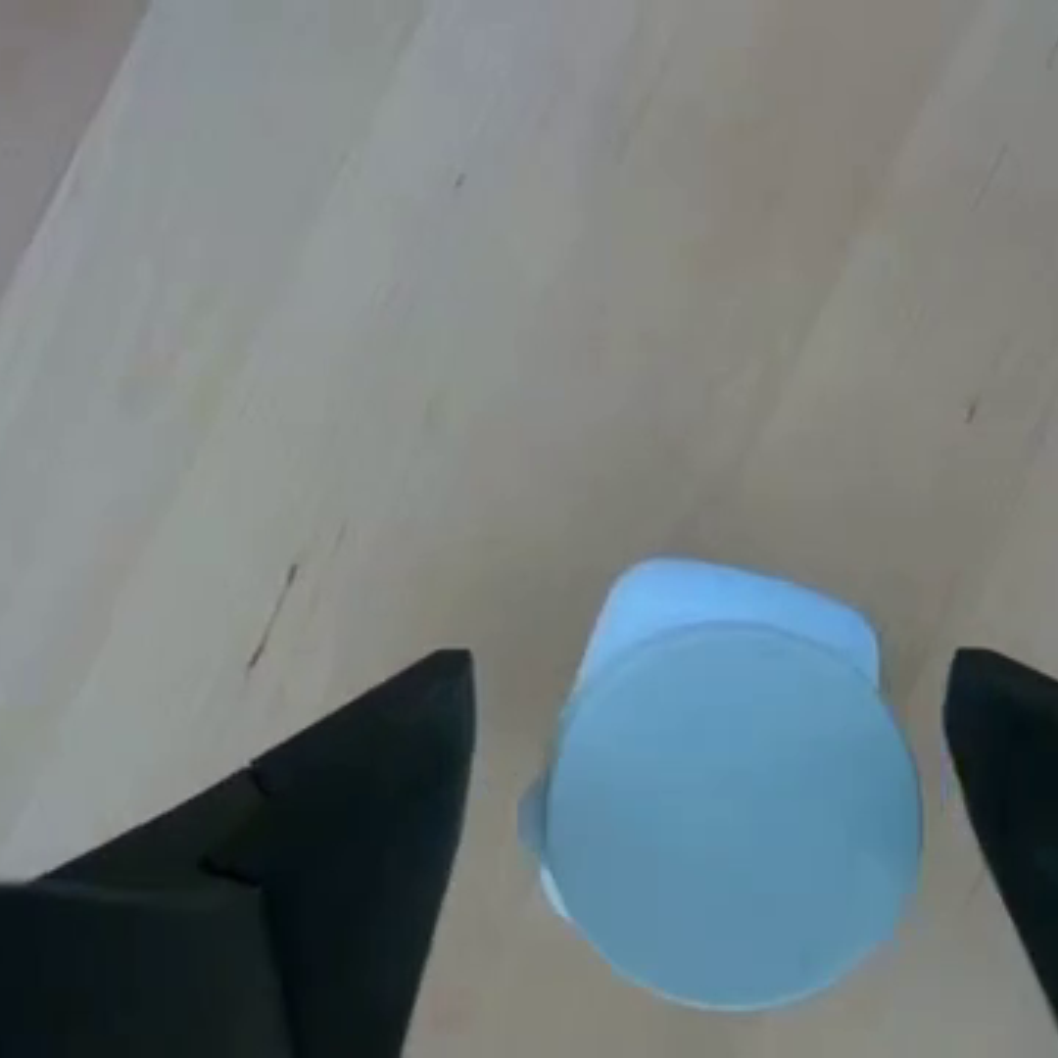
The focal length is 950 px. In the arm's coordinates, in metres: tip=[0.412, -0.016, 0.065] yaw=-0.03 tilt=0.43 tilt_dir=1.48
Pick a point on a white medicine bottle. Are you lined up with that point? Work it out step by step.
White medicine bottle: at (733, 809)
Going straight down, the gripper lands at: (707, 704)
Offset right in the image ≈ 0.001 m
Offset up in the image ≈ -0.009 m
Image right, in the arm's axes = (cos(yaw), sin(yaw)) = (cos(-0.03), sin(-0.03)) = (1.000, -0.030)
Image up, in the arm's axes = (-sin(yaw), cos(yaw)) = (0.030, 1.000)
Move = offset right × image right + offset up × image up = 0.001 × (1.000, -0.030) + (-0.009) × (0.030, 1.000) = (0.001, -0.009) m
Target = tip + move = (0.412, -0.016) + (0.001, -0.009) = (0.413, -0.025) m
Length of the move = √(0.001² + (-0.009)²) = 0.009 m
Lined up (within 0.02 m)? 0.009 < 0.02, so yes
